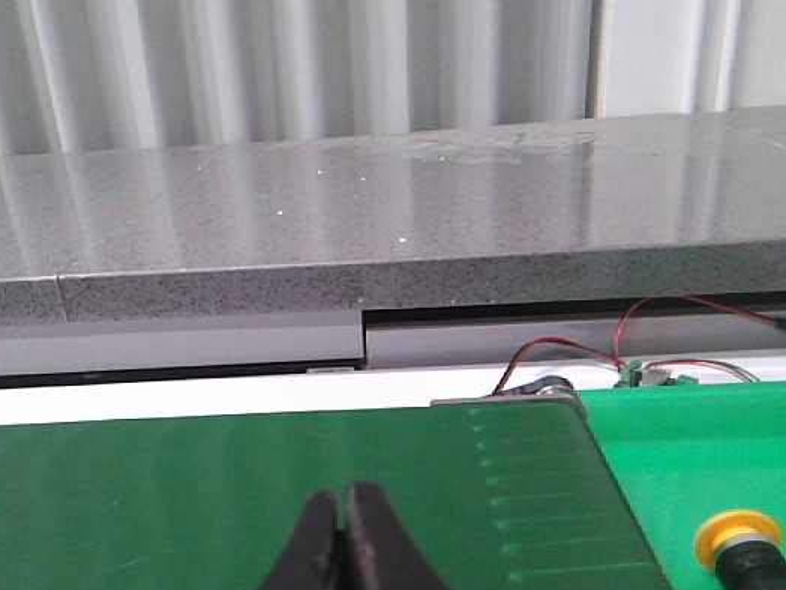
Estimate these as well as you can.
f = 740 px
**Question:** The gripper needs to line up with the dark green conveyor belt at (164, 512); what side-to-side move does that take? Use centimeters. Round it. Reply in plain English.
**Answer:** The lateral offset of the dark green conveyor belt at (164, 512) from the gripper fingertips is 8 cm to the left.

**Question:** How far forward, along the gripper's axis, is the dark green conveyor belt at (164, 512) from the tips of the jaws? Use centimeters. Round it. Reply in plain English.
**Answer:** The axial distance from the jaws to the dark green conveyor belt at (164, 512) is 18 cm.

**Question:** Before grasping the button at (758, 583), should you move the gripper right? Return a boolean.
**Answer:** true

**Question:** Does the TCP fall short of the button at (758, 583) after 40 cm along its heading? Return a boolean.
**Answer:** false

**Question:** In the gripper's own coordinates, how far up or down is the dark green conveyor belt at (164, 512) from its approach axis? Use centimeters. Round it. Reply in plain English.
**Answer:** The TCP, moving up or down in the end effector's frame to center on the dark green conveyor belt at (164, 512), needs to go 11 cm down.

